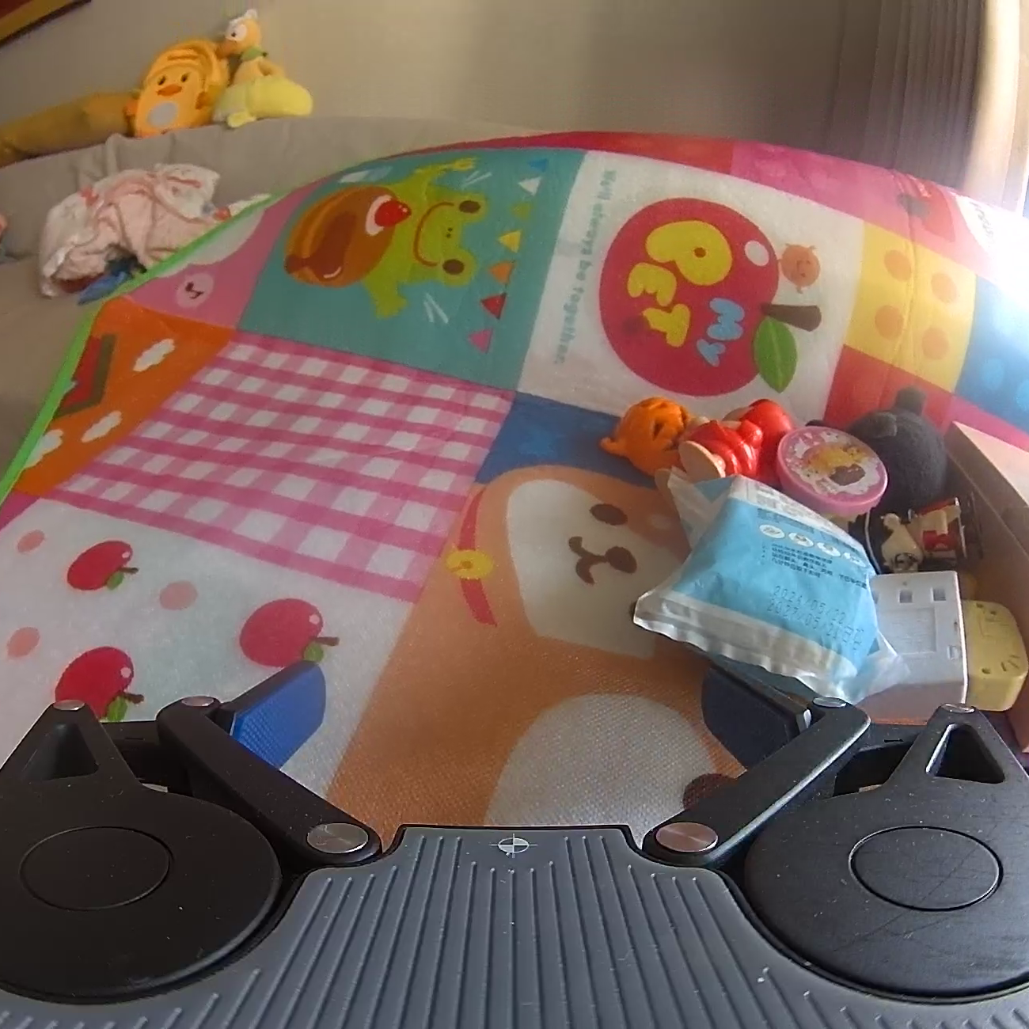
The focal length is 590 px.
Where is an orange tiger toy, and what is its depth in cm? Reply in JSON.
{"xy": [655, 432], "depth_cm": 29.6}
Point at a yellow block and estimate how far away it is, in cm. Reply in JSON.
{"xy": [992, 658], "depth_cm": 16.9}
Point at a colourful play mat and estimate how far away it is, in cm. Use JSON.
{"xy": [319, 444], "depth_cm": 28.3}
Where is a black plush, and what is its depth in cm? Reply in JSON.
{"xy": [897, 444], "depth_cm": 24.2}
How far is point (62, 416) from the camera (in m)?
0.275
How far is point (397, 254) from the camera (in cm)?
35.4
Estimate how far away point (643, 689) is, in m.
0.182
